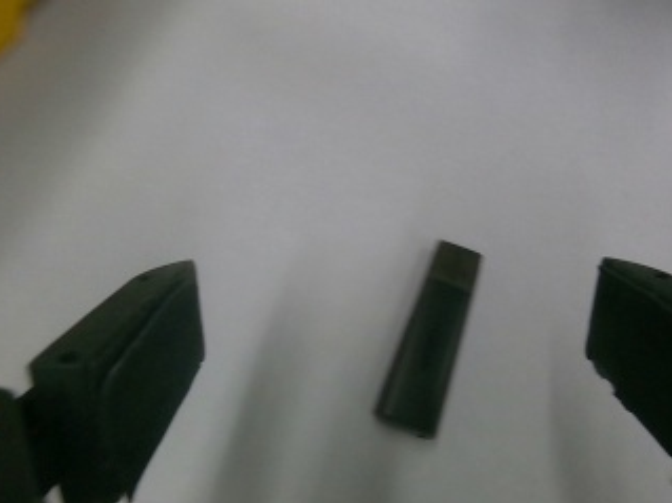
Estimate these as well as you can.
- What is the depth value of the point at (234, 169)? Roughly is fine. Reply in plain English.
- The distance between the camera and the point at (234, 169) comes out to 7 inches.
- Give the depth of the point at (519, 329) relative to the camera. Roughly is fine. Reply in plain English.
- The point at (519, 329) has a depth from the camera of 6 inches.
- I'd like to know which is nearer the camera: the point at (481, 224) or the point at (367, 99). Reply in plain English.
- Between the point at (481, 224) and the point at (367, 99), the lens is nearest to the point at (481, 224).
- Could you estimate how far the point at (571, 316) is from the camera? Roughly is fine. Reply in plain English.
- From the viewpoint of this photo, the point at (571, 316) is 6 inches away.
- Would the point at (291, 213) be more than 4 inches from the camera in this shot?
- Yes.
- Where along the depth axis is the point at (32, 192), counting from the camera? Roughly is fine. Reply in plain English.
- The scene depth at the point at (32, 192) is 6 inches.
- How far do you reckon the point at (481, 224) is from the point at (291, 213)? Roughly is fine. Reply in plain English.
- The segment joining the point at (481, 224) and the point at (291, 213) has a length of 3 inches.
